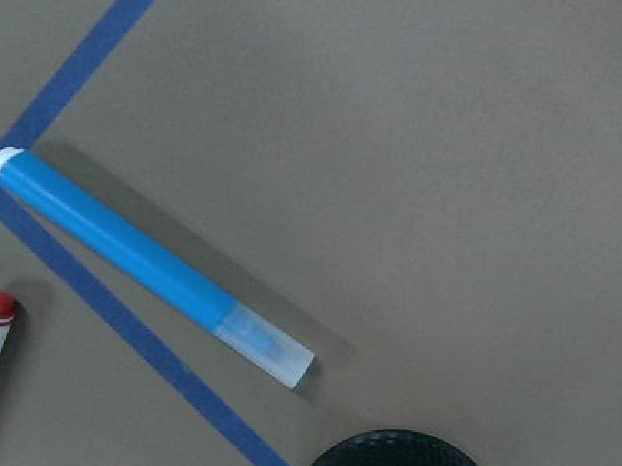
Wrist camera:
From the viewpoint of this photo, point column 183, row 429 is 0.25 metres away.
The z-distance from the camera to point column 110, row 160 is 0.24 metres.
The distance between the lens and point column 202, row 429 is 0.25 metres.
